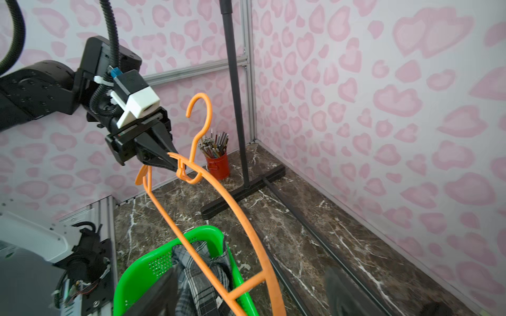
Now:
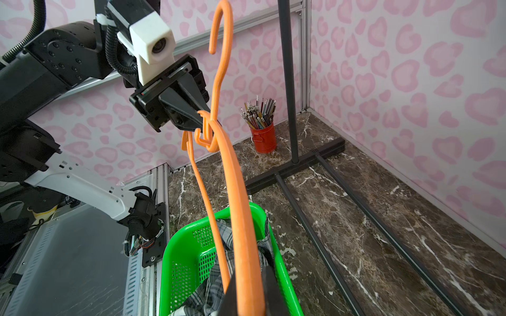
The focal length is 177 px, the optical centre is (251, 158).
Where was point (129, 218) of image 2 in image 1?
[71, 258]
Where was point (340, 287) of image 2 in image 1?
[287, 288]
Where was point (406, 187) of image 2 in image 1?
[328, 201]
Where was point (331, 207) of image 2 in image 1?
[278, 222]
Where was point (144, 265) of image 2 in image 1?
[84, 314]
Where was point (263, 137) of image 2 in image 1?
[218, 165]
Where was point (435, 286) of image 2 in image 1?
[350, 272]
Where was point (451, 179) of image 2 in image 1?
[354, 192]
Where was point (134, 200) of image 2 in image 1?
[78, 237]
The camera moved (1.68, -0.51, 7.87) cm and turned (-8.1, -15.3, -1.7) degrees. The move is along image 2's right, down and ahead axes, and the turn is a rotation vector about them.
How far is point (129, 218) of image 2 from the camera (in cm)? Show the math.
In image 1: (71, 258)
Lens distortion: small, but non-square pixels can throw off triangulation
Estimated depth ≈ 47.4 cm
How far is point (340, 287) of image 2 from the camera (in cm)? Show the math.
In image 1: (287, 288)
Lens distortion: small, but non-square pixels can throw off triangulation
Estimated depth ≈ 37.0 cm
